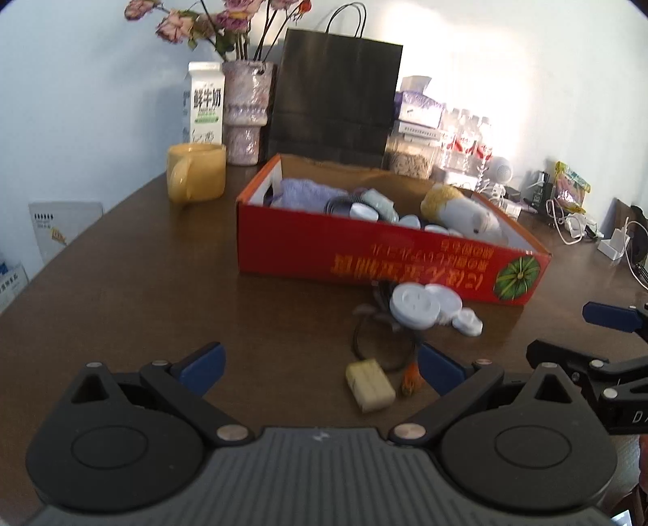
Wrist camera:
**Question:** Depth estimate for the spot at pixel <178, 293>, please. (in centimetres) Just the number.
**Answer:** 24.1

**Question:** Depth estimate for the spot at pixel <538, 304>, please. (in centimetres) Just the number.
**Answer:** 30.6

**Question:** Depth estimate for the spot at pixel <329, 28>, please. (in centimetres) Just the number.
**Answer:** 54.8

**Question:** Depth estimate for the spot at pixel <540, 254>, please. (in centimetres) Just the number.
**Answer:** 25.6

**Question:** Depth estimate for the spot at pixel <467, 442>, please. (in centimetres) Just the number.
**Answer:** 5.2

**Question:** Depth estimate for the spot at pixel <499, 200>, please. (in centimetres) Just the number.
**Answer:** 65.2

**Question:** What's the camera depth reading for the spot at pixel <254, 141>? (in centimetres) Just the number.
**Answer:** 61.8

